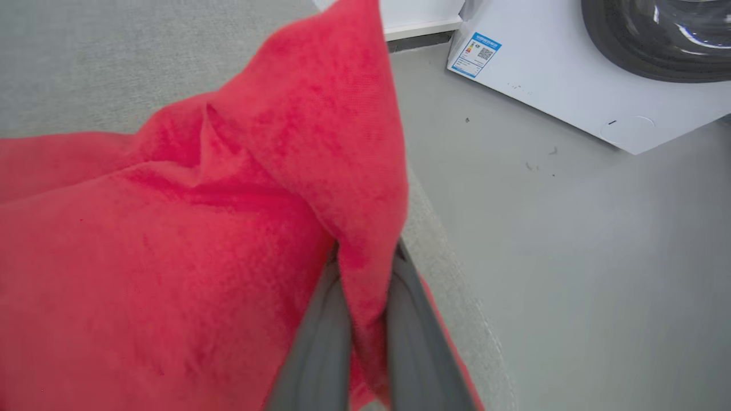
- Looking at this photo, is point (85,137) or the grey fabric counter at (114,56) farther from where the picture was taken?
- the grey fabric counter at (114,56)
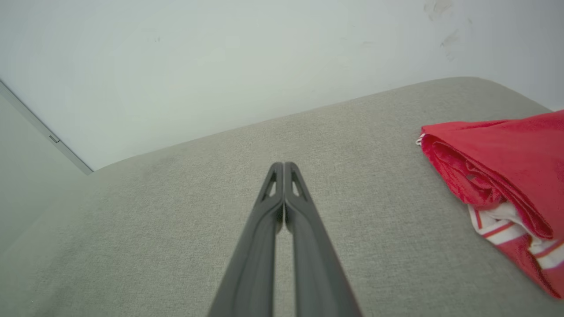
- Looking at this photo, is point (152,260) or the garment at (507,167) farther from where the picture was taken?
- point (152,260)
